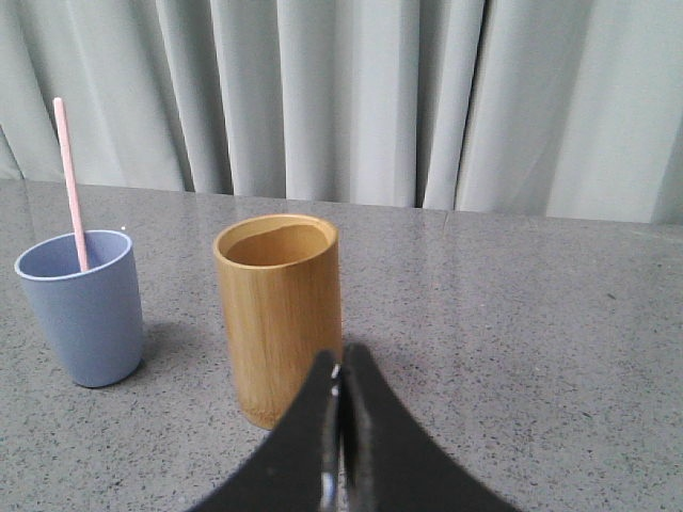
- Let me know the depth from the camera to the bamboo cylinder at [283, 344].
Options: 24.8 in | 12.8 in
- 12.8 in
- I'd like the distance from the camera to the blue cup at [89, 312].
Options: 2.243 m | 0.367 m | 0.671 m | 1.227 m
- 0.367 m
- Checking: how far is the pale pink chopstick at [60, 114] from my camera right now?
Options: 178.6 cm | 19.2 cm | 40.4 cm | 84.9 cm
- 40.4 cm
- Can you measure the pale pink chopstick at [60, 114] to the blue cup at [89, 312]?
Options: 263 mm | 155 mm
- 155 mm
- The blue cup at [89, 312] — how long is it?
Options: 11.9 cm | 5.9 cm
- 11.9 cm
